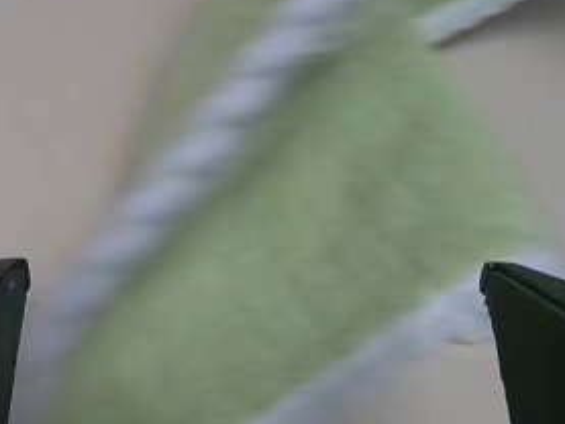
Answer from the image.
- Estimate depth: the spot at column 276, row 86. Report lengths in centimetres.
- 24.4 cm.
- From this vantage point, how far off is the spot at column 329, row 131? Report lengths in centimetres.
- It's 23.3 cm away.
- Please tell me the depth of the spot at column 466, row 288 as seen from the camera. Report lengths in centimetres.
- Estimated at 20.7 cm.
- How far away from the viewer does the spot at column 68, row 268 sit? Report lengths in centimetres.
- Depth: 19.2 cm.
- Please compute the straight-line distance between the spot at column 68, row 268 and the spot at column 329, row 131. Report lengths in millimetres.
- Best guess: 85 mm.
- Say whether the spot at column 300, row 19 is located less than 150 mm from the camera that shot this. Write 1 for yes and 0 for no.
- 0
